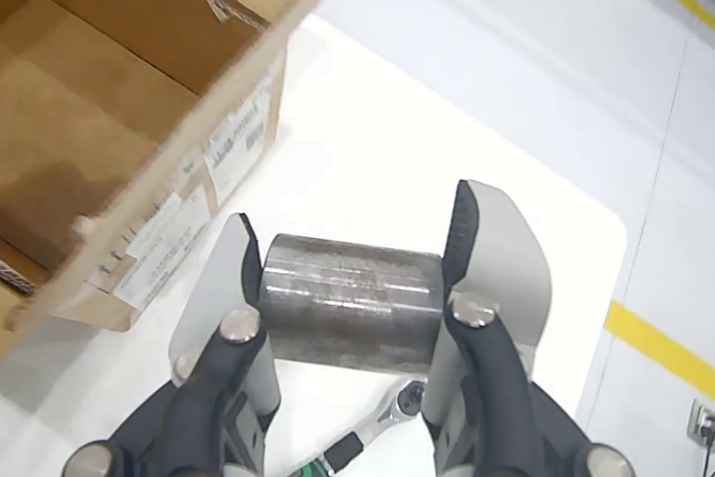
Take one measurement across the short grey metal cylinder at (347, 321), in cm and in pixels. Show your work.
Actual size ~ 3.1 cm
Edges: (342, 366), (358, 246)
Apparent size = sqrt((358 - 342)**2 + (366 - 246)**2) = 121 px
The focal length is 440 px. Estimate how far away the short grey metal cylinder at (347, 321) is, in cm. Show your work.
Depth = focal length * actual size / apparent size = 440 * 3.1 / 121 = 11.3 cm
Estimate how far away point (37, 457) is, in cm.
32.6
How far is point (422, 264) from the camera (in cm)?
11.7
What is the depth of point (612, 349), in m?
1.162
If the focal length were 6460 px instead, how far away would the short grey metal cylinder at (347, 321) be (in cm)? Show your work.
Depth = focal length * actual size / apparent size = 6460 * 3.1 / 121 = 165.5 cm
